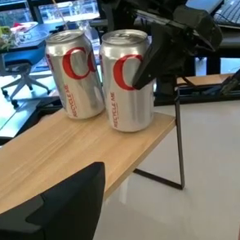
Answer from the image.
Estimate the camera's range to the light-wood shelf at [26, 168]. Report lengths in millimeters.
336mm
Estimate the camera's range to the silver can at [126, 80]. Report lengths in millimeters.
312mm
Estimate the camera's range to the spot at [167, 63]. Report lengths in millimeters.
303mm
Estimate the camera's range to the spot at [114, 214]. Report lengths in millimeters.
435mm
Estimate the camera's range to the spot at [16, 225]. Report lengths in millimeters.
62mm
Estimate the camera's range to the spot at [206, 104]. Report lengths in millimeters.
677mm
